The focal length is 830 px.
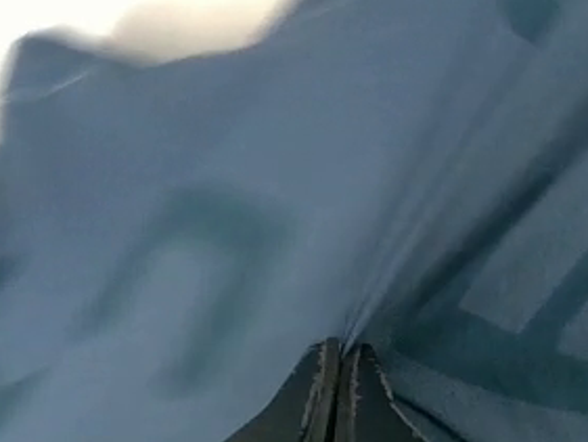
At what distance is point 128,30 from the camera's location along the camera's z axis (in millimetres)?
347

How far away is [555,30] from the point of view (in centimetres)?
24.5

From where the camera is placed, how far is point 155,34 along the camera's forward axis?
343 millimetres

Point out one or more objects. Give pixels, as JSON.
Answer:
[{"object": "pillowcase", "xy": [505, 273]}]

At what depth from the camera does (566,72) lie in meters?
0.24
